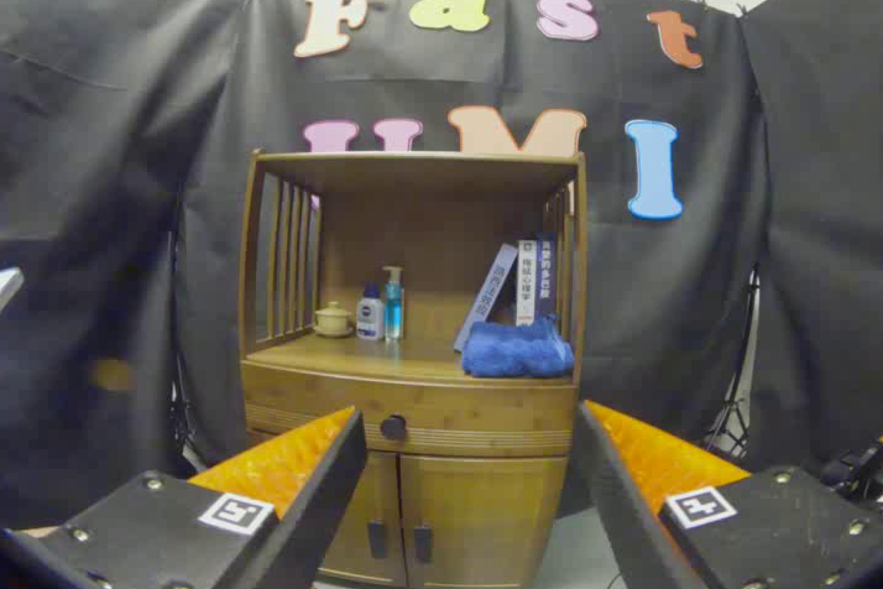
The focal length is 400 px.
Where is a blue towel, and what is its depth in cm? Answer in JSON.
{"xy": [510, 350], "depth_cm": 59.5}
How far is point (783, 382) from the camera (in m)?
0.920
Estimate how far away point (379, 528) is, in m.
0.549
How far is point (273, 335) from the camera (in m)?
0.708
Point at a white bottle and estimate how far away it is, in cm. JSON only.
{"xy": [367, 313], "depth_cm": 87.0}
